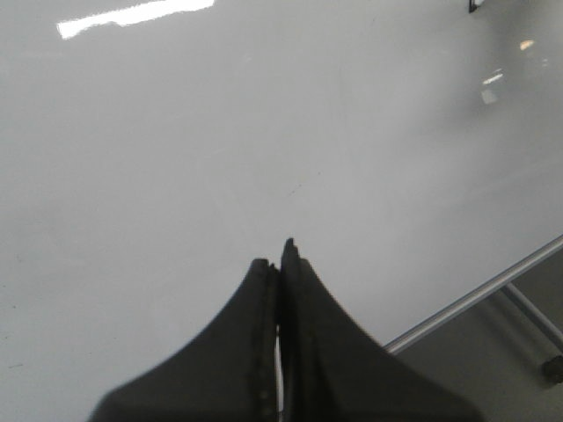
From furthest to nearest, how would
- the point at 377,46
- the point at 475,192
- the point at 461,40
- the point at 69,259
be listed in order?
the point at 475,192
the point at 461,40
the point at 377,46
the point at 69,259

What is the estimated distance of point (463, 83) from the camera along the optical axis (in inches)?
15.21

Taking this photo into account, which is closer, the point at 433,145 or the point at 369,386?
the point at 369,386

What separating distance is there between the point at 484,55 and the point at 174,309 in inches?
13.43

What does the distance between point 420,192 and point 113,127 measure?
0.267 meters

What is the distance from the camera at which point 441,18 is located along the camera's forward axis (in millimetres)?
361

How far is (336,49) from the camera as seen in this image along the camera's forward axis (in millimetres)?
326

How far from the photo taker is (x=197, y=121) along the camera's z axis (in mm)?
292

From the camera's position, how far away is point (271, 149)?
0.321m

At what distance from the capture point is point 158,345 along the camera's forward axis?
1.046 feet

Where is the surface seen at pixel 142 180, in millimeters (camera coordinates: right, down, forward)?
(-92, -7, 284)

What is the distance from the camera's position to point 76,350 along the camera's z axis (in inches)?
11.50

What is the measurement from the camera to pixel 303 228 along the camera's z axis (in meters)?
0.349

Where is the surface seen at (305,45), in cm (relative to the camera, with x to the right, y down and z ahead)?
(1.7, -10.6, 31.4)

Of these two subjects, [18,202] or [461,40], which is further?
[461,40]

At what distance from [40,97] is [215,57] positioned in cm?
10.7

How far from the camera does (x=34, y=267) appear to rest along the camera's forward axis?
268mm

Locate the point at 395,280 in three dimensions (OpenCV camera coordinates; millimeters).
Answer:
(108, 85, 412)

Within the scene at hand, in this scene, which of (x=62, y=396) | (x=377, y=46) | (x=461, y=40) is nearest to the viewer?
(x=62, y=396)

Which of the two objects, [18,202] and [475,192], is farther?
[475,192]

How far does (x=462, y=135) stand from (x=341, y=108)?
135mm

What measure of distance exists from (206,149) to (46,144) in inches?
3.79

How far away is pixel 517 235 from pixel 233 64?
36.9 centimetres
